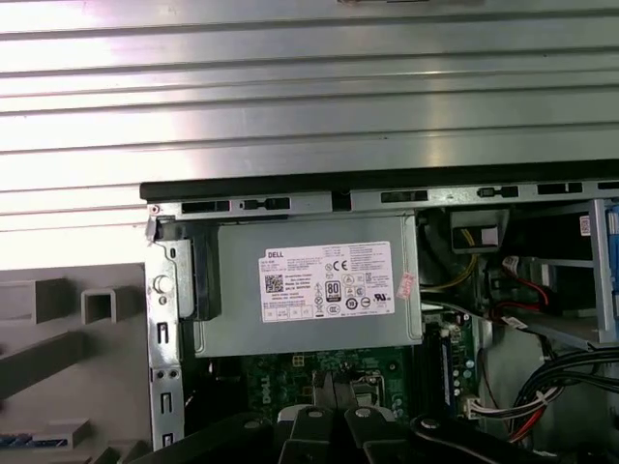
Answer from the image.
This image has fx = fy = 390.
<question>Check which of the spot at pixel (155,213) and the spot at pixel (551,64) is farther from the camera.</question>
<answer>The spot at pixel (551,64).</answer>
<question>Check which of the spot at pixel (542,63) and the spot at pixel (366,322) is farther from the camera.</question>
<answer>The spot at pixel (542,63).</answer>
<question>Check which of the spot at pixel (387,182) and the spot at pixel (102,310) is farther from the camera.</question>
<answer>The spot at pixel (102,310).</answer>
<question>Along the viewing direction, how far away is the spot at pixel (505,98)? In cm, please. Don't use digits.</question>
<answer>Thirty-nine centimetres.</answer>
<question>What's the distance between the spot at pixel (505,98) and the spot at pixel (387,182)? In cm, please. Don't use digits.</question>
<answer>Twenty-six centimetres.</answer>
